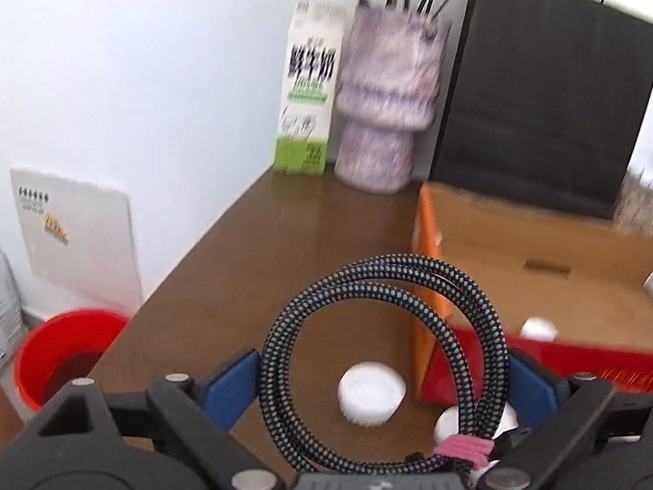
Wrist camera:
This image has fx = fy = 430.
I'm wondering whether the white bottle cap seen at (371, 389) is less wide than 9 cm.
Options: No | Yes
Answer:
Yes
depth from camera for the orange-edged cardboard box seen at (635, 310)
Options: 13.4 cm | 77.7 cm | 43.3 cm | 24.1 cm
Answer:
43.3 cm
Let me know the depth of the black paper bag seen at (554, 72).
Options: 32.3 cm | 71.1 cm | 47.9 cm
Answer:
47.9 cm
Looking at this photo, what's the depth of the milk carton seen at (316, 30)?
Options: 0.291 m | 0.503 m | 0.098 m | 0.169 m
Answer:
0.503 m
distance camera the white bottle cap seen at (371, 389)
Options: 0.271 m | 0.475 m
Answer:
0.271 m
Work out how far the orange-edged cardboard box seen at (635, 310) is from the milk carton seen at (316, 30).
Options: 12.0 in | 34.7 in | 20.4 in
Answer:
20.4 in
